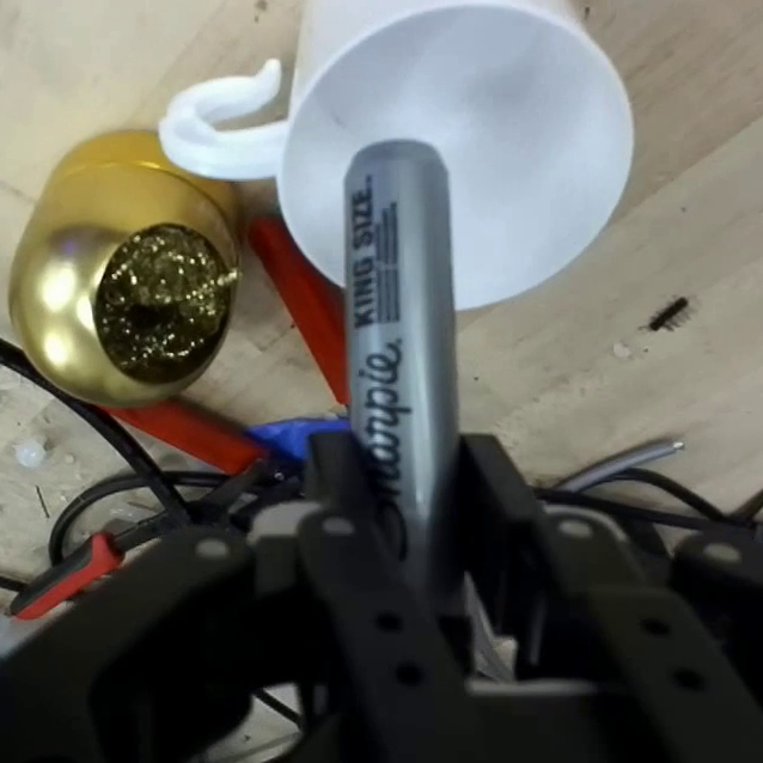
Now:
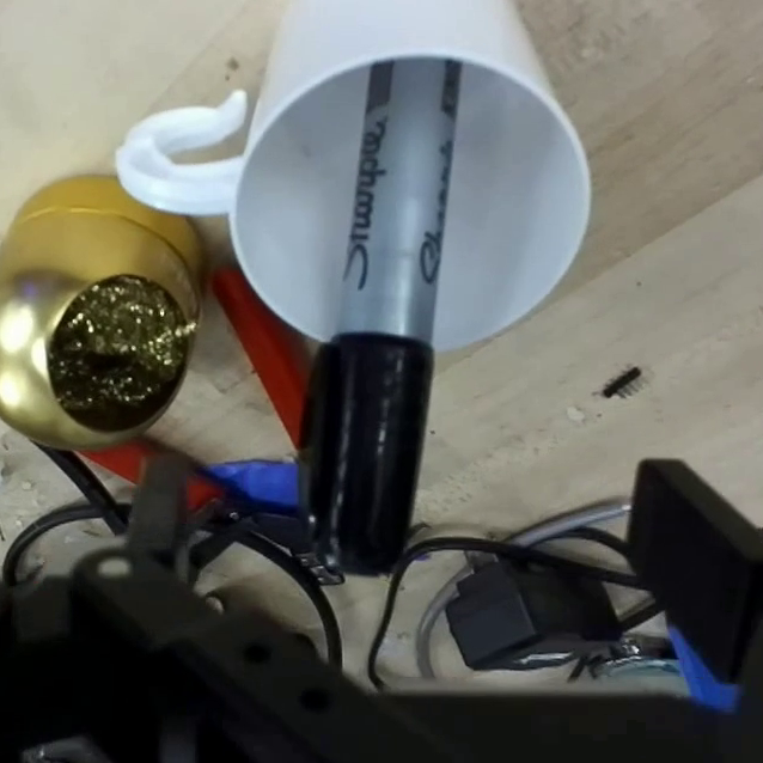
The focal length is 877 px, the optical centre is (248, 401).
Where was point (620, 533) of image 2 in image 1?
[670, 473]
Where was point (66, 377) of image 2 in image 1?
[110, 335]
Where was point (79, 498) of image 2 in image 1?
[123, 467]
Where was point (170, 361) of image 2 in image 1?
[213, 312]
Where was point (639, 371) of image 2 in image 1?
[685, 301]
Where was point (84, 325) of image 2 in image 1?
[127, 277]
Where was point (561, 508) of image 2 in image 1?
[610, 451]
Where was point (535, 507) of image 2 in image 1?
[583, 451]
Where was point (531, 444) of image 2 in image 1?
[577, 385]
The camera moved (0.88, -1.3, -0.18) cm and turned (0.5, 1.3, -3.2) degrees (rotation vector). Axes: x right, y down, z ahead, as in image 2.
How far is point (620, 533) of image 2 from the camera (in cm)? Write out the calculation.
Match in image 1: (670, 473)
Lens distortion: small
Without the rotation = (670, 473) rotated by (-0.5, -1.3, 3.2) degrees = (641, 503)
Shift in y = 503 - 533 = -30 px
Pixels from centre = 503 - 401 = 102 px
Depth = (focal length * move down - pixels from centre * move ahead) / shift = (877 * (-1.3) - 102 * (-0.18)) / (-30) = (-1140.1 - (-18.36)) / (-30) = -1121.74 / (-30) = 37.4 cm
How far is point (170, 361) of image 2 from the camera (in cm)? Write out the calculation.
Match in image 1: (213, 312)
Lens distortion: small
Without the rotation = (213, 312) rotated by (-0.5, -1.3, 3.2) degrees = (198, 317)
Shift in y = 317 - 361 = -44 px
Pixels from centre = 317 - 401 = -84 px
Depth = (focal length * move down - pixels from centre * move ahead) / shift = (877 * (-1.3) - (-84) * (-0.18)) / (-44) = (-1140.1 - 15.12) / (-44) = -1155.22 / (-44) = 26.3 cm
